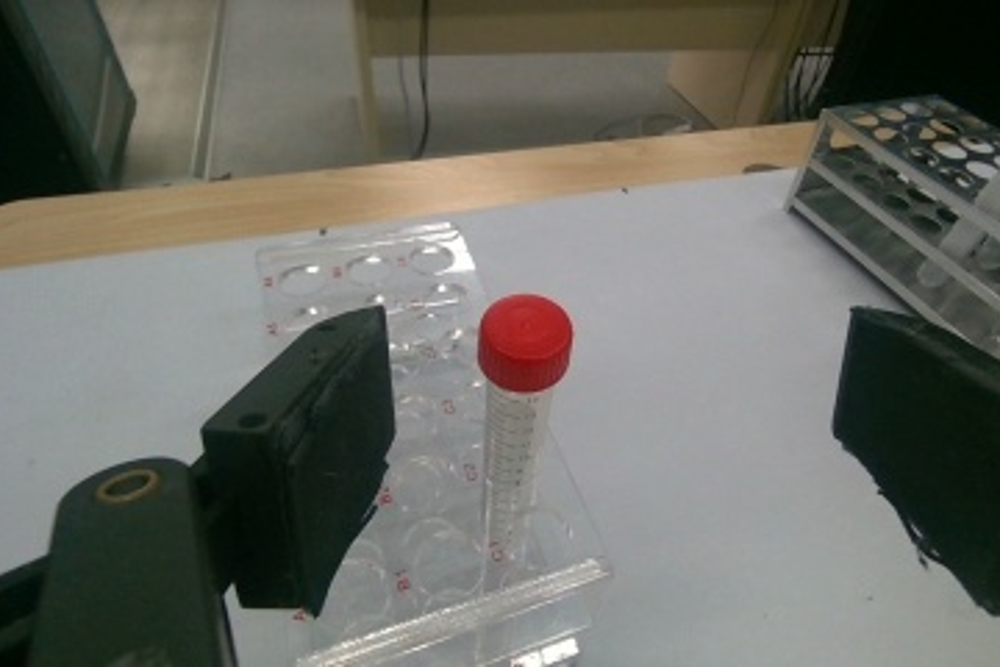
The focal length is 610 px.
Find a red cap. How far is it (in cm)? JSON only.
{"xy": [526, 326], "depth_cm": 13.3}
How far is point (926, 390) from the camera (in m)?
0.080
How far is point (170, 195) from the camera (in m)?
0.398
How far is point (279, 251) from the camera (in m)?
0.227
